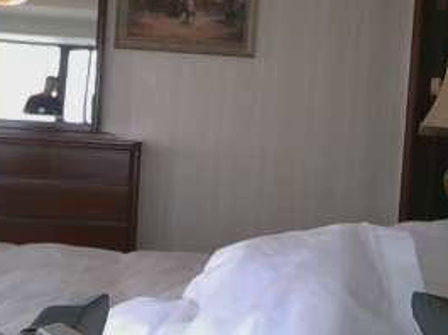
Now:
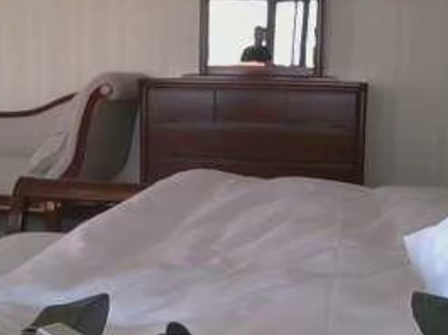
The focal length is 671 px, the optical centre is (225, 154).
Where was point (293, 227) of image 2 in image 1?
[17, 305]
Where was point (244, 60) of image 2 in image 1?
[25, 110]
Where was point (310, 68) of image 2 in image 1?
[87, 123]
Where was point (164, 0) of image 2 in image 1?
out of view
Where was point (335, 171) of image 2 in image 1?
[105, 230]
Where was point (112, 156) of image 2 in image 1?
out of view
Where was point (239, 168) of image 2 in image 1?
[8, 225]
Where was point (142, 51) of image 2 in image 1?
out of view
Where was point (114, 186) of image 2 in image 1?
out of view
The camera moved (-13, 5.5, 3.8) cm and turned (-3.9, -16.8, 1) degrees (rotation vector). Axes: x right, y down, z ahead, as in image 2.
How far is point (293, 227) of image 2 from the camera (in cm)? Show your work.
Match in image 1: (17, 305)
Lens distortion: small
With the camera's turn undone = (17, 305) rotated by (3.9, 16.8, -1) degrees = (223, 254)
Shift in x = 223 - 293 = -70 px
Pixels from centre = 223 - 225 = -2 px
Depth = (focal length · move right - pixels from centre · move ahead) / shift = (671 · (-13) - (-2) · 3.8) / (-70) = (-8723 - (-7.6)) / (-70) = -8715.4 / (-70) = 124.5 cm
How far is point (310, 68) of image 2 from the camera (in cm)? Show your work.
Match in image 1: (87, 123)
Lens distortion: small
With the camera's turn undone = (87, 123) rotated by (3.9, 16.8, -1) degrees = (285, 78)
Shift in x = 285 - 310 = -25 px
Pixels from centre = 285 - 225 = 60 px
Depth = (focal length · move right - pixels from centre · move ahead) / shift = (671 · (-13) - 60 · 3.8) / (-25) = (-8723 - 228) / (-25) = -8951 / (-25) = 358.0 cm
